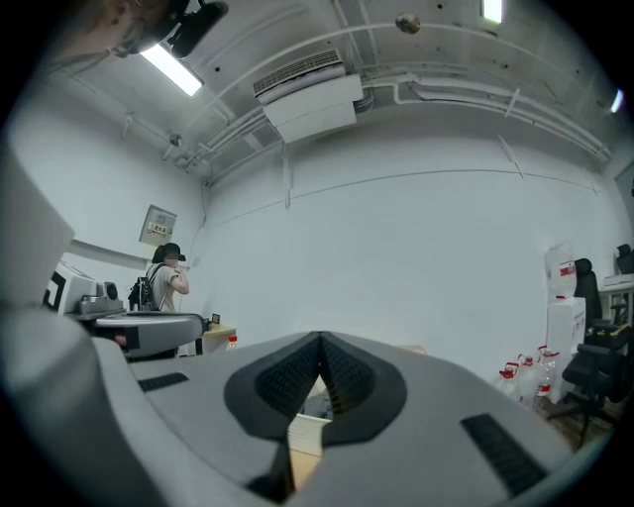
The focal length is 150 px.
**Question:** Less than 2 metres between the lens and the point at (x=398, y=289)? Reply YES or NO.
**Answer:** YES

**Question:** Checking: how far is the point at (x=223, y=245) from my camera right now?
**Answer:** Approx. 187.6 centimetres

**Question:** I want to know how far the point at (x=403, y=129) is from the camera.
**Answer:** Approx. 127.9 centimetres

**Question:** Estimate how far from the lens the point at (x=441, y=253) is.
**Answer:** Approx. 95.1 centimetres

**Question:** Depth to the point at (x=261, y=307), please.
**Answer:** Approx. 142.8 centimetres

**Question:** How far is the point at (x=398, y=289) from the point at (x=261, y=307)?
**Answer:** Approx. 128.0 centimetres

